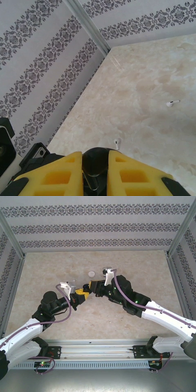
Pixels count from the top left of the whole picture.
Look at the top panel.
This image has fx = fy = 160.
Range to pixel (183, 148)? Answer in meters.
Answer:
The depth is 0.356 meters.
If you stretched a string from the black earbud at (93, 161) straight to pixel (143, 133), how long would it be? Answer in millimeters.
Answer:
roughly 377 millimeters
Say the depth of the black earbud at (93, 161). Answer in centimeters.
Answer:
About 8.3 centimeters.
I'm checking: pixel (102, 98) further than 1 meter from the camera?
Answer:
No
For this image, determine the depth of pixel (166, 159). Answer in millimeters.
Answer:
361 millimeters from the camera.
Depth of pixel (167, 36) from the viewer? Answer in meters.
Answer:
0.625 meters.
